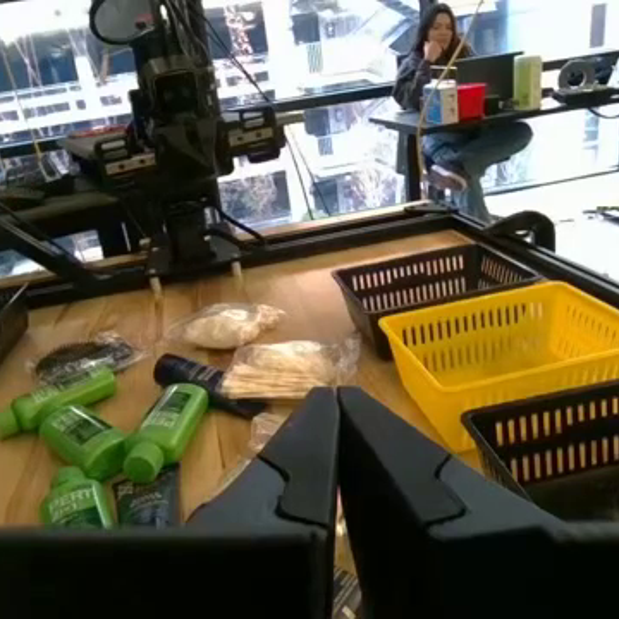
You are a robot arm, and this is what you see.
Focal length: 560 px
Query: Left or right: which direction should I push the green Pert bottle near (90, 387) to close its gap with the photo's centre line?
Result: right
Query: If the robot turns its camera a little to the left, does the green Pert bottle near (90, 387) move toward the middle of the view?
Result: yes
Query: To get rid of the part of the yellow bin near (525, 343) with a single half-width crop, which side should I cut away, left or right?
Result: right
